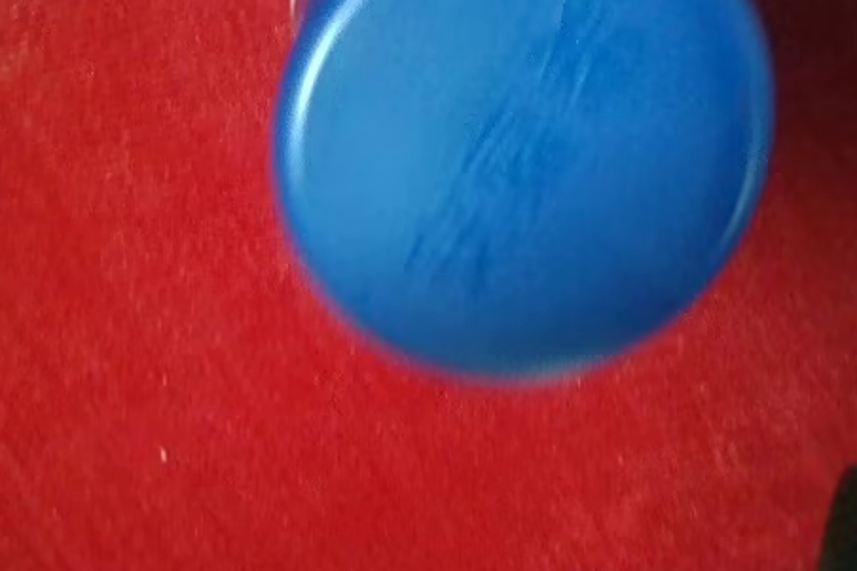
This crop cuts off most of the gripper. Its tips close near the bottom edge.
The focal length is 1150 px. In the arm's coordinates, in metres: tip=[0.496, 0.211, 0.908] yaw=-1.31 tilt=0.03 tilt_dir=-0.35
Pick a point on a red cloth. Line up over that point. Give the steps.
Red cloth: pixel (12, 302)
Spot straight below the gripper: (321, 124)
Offset right in the picture ≈ -0.083 m
Offset up in the picture ≈ -0.048 m
Picture right, in the arm's axes = (cos(yaw), sin(yaw)) = (cos(-1.31), sin(-1.31)) = (0.258, -0.966)
Picture up, in the arm's axes = (-sin(yaw), cos(yaw)) = (0.966, 0.258)
Move = offset right · picture right + offset up · picture up = -0.083 · (0.258, -0.966) + (-0.048) · (0.966, 0.258) = (-0.068, 0.068) m
Goal = tip + move = (0.496, 0.211) + (-0.068, 0.068) = (0.428, 0.279) m
Length of the move = √((-0.068)² + 0.068²) = 0.096 m
Already lined up (within 0.02 m)? 0.096 ≥ 0.02, so no
